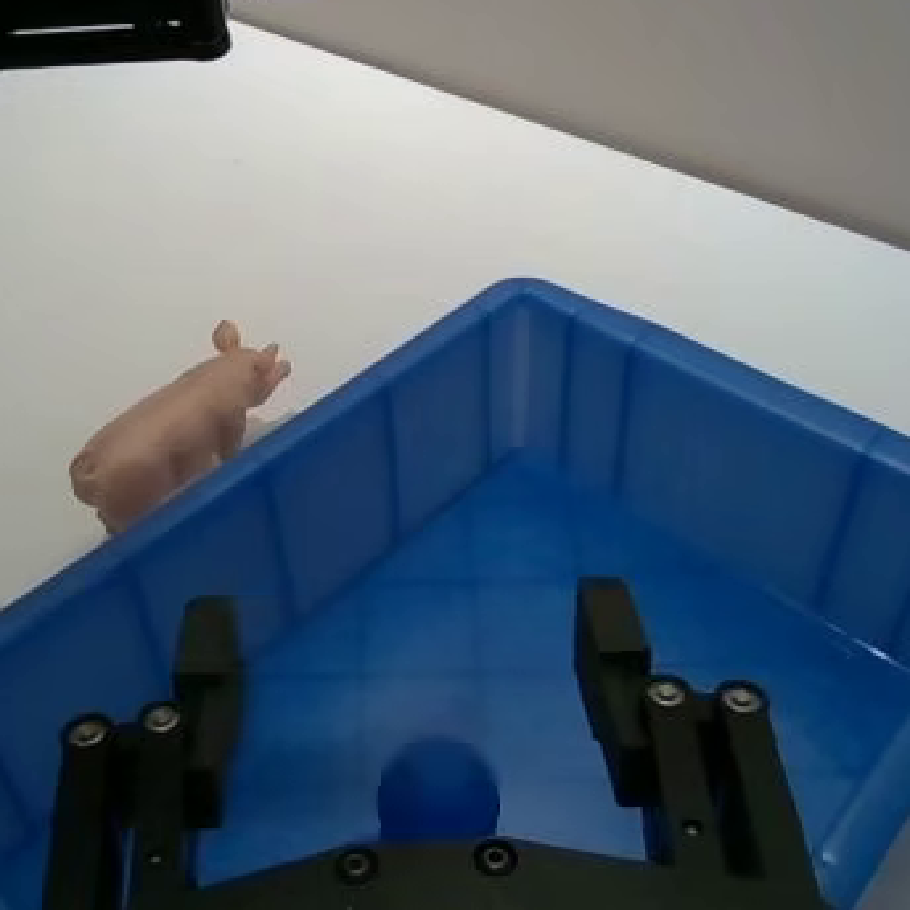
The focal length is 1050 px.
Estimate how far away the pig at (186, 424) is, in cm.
35.9
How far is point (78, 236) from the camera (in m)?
0.524
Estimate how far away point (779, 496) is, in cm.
30.5
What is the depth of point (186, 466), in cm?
34.5
